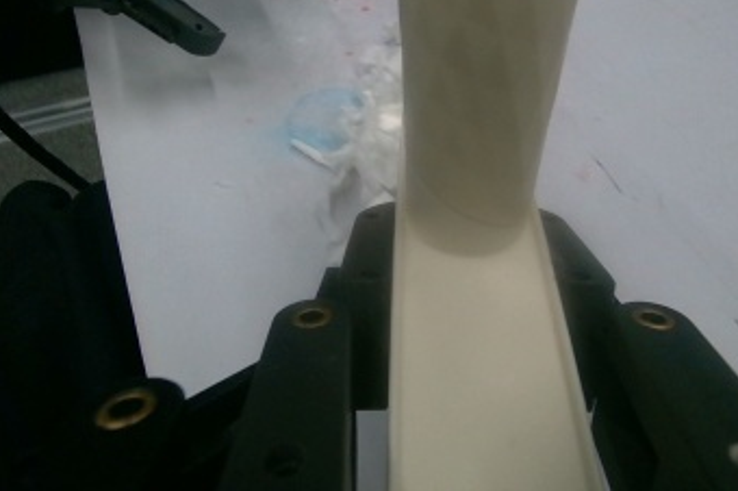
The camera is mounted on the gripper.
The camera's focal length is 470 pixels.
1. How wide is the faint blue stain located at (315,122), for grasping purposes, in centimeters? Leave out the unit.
2.9
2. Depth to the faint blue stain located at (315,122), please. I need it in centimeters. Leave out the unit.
23.1
